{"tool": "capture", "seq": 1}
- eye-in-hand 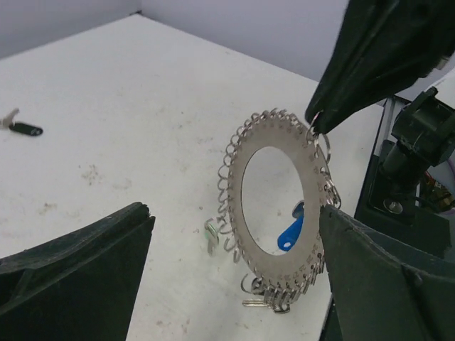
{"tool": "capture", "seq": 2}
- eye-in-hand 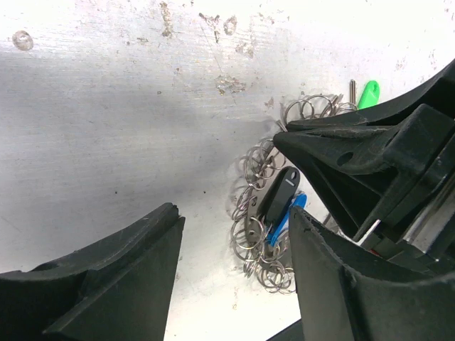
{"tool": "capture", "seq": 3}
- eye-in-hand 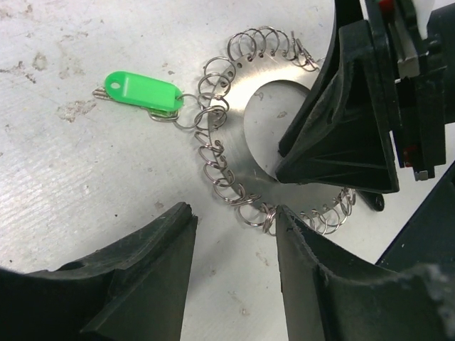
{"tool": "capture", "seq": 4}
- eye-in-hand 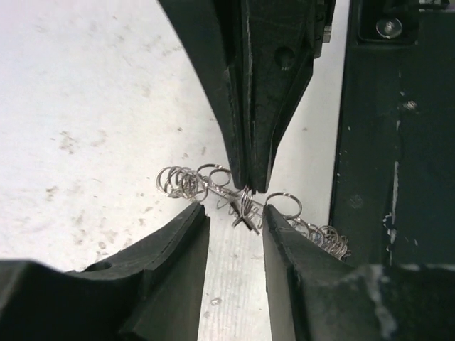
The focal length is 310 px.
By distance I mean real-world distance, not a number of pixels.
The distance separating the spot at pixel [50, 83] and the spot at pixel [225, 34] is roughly 43.6 cm.
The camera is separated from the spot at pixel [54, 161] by 42.2 cm.
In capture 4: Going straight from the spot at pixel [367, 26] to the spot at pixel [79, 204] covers 42.8 cm.
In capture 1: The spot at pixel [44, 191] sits 40.3 cm from the camera.
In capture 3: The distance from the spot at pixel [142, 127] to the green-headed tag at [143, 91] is 2.2 cm.
